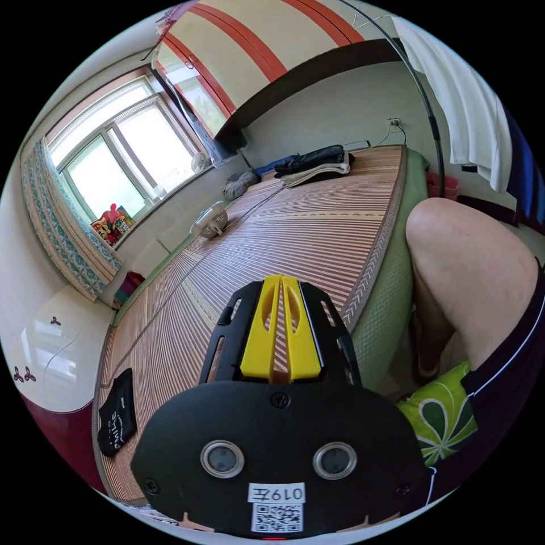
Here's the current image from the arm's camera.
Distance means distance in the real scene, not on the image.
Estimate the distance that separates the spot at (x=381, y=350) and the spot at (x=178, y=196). 247.7 centimeters
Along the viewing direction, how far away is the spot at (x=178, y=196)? 177.0 centimeters
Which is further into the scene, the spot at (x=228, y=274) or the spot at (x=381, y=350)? the spot at (x=228, y=274)
